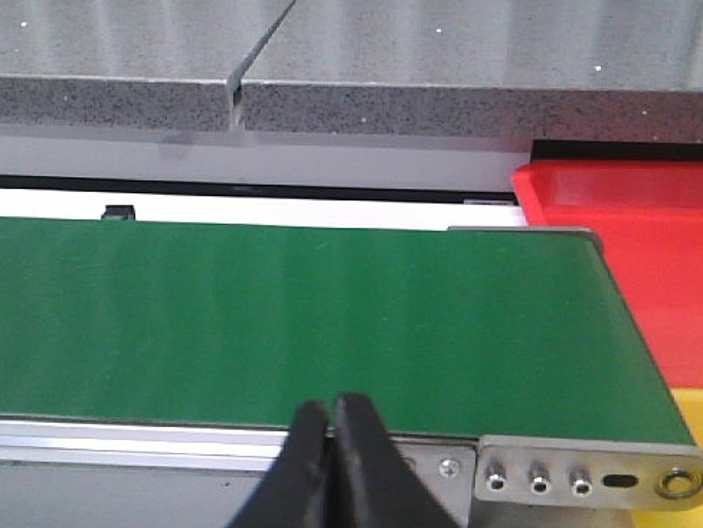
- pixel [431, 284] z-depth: 33.0 cm
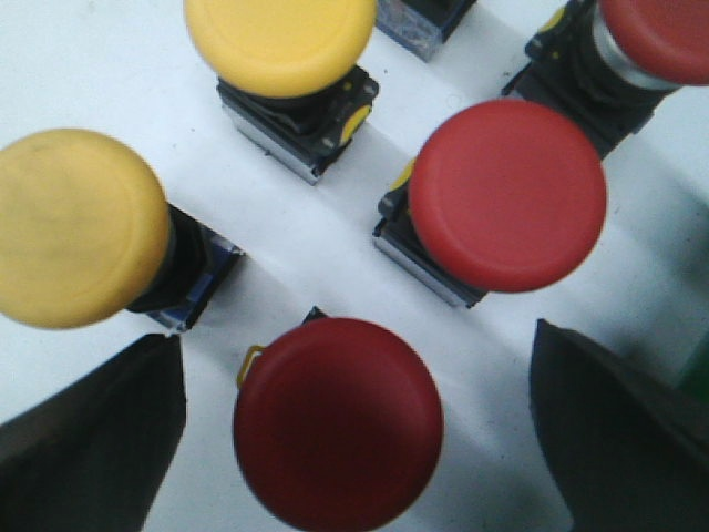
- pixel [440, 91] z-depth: 18.6 cm
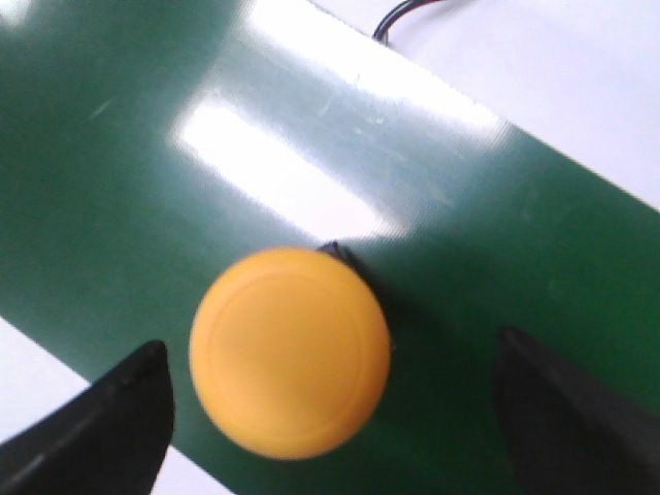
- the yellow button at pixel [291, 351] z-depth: 9.9 cm
